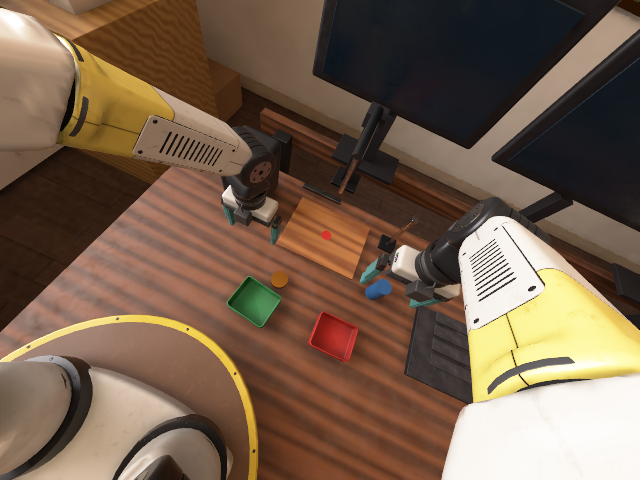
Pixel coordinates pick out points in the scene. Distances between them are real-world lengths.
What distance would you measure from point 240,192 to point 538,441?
440 millimetres

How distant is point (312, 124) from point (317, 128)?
6.4 centimetres

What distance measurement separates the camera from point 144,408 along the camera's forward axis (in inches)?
16.56

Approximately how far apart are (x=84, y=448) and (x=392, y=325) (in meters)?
0.723

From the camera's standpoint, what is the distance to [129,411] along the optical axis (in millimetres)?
415

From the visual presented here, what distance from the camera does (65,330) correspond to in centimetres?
48.2

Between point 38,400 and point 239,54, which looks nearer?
point 38,400

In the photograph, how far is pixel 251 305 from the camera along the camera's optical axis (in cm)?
68.5

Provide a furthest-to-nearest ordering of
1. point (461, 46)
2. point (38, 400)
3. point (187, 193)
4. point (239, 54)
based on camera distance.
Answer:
1. point (239, 54)
2. point (187, 193)
3. point (461, 46)
4. point (38, 400)

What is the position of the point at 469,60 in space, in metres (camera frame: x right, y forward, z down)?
(0.400, 0.627, -0.480)

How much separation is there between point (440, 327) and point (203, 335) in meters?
0.693

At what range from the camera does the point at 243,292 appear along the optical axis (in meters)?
0.695

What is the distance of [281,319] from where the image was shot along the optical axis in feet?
2.259

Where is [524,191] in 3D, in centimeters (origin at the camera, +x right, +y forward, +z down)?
(177.1, 202.7, -42.0)

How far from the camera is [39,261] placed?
1.289 metres

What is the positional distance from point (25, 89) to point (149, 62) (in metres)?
1.339

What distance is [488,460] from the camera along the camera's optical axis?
76 millimetres

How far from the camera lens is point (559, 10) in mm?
506

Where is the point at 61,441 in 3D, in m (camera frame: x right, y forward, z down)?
(-0.406, 0.368, 0.316)

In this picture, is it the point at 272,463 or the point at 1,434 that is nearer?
the point at 1,434

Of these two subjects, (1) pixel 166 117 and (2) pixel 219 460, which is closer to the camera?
(1) pixel 166 117

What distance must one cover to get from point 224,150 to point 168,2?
1.327 meters

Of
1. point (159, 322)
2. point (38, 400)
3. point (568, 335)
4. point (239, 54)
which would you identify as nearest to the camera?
point (568, 335)
